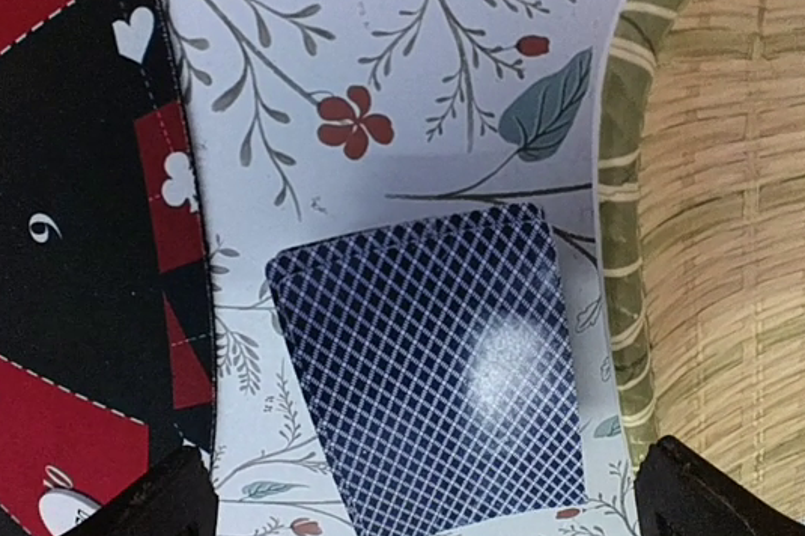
1. How far in front of the tool tip does the straw-coloured woven tray at 750,164 sit along the approach axis, ignoring sideways offset? (Unit: centimeters) Use a full sentence.
The fingertips would draw even with the straw-coloured woven tray at 750,164 after a forward move of 5.1 cm.
2. Tell me which way, left or right, the TCP should go for the straw-coloured woven tray at 750,164. Use a full sentence.
The straw-coloured woven tray at 750,164 is positioned to the gripper's right.
3. Find how much the straw-coloured woven tray at 750,164 is above or below the end effector axis, per the wrist camera. (Unit: centimeters) Use a full sentence.
To line the gripper up with the straw-coloured woven tray at 750,164 in its own frame, it must move 4.9 cm up.
